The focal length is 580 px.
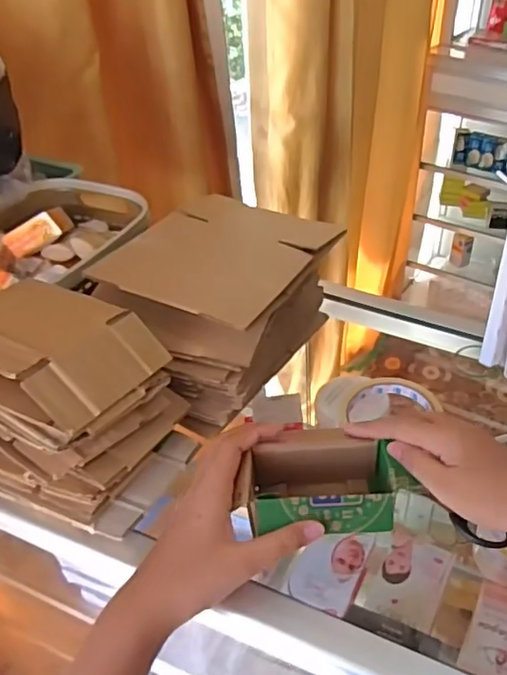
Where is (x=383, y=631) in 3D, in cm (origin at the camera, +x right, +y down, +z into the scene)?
(11.9, 26.0, 47.9)

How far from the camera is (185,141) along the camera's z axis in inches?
36.43

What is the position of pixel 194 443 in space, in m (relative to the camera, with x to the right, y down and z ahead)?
(-0.040, 0.090, 0.496)

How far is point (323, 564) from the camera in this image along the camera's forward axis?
2.030 ft

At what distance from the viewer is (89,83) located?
33.11 inches

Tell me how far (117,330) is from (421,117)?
148.6 cm

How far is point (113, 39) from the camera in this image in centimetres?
87.8

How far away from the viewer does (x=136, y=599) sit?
0.37 m

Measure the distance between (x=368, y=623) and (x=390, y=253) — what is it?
4.793 feet

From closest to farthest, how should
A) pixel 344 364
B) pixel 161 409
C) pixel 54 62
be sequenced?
pixel 161 409, pixel 54 62, pixel 344 364

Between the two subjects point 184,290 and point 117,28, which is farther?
point 117,28

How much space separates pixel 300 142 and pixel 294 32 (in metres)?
0.21

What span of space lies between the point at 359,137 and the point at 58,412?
1247mm

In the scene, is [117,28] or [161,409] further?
[117,28]

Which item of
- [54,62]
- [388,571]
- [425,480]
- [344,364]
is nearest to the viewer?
[425,480]

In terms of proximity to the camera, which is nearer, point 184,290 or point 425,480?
point 425,480

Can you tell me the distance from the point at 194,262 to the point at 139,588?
28.6 centimetres

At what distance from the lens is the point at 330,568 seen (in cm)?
61.4

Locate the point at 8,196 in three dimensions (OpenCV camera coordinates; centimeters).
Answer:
(-23.2, -13.9, 65.7)

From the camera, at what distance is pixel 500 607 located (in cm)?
53.8

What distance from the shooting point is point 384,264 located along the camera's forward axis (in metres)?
1.80

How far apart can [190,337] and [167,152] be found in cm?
51.2

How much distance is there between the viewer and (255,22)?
111.9 centimetres
